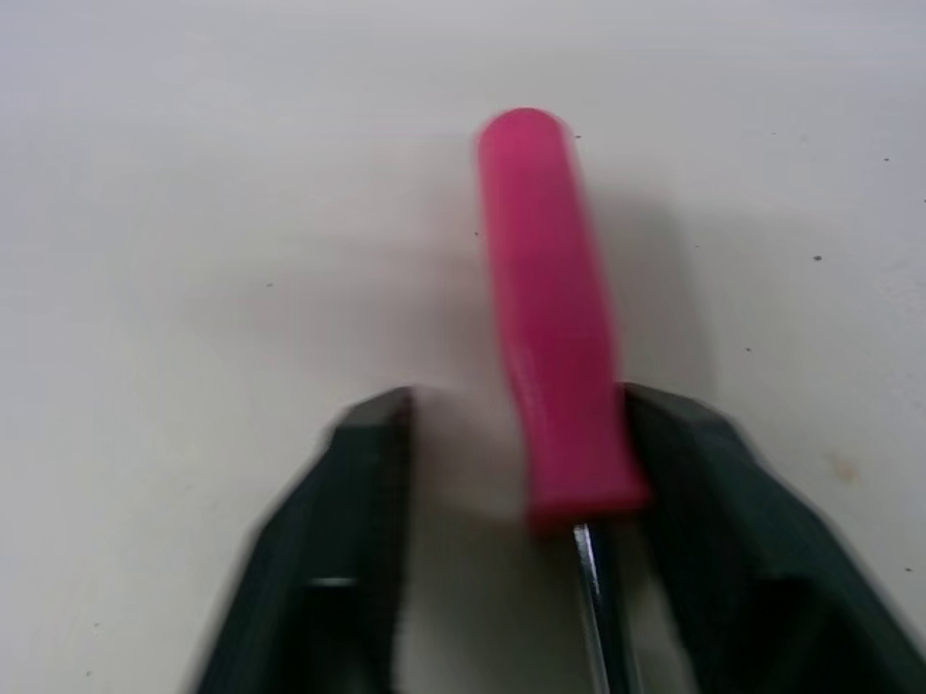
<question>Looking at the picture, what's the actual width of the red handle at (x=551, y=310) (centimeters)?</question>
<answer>About 1.8 centimeters.</answer>
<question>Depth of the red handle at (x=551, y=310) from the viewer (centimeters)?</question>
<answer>About 9.5 centimeters.</answer>
